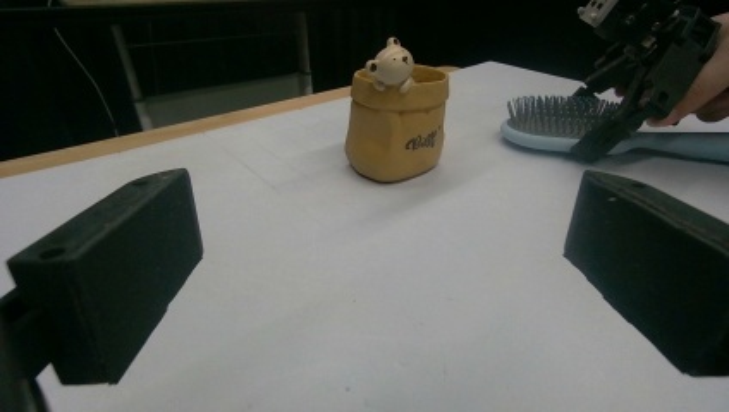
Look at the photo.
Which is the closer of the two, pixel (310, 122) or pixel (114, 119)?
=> Pixel (310, 122), by the look of it.
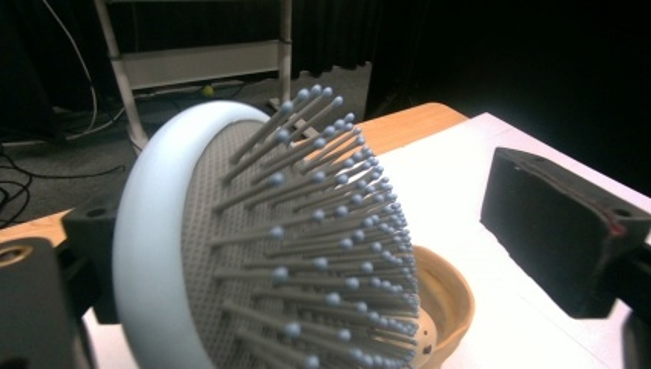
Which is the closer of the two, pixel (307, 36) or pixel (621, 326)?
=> Pixel (621, 326), by the look of it.
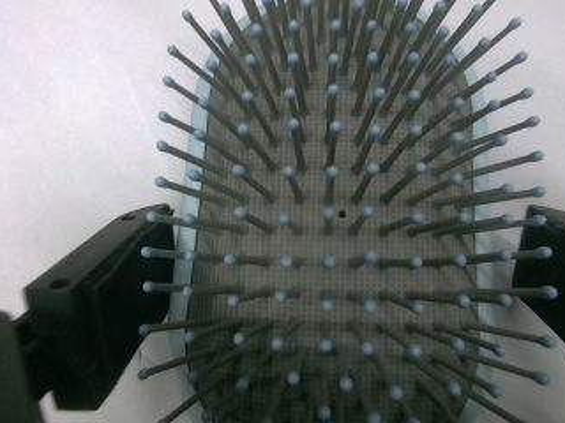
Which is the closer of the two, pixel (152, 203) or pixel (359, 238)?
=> Pixel (359, 238), by the look of it.
